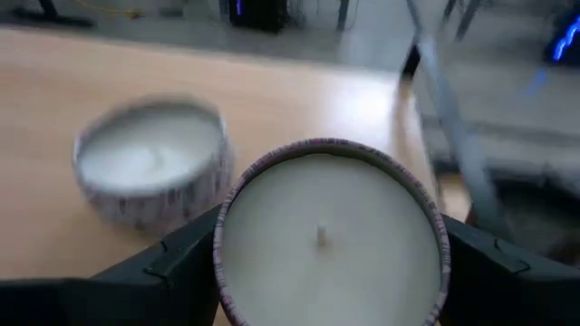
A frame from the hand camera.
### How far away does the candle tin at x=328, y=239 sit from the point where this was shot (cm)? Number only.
7.7

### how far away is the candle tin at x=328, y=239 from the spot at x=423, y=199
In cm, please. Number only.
2.8

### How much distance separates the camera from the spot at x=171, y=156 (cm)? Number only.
12.4

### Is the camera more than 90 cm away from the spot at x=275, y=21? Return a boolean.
True

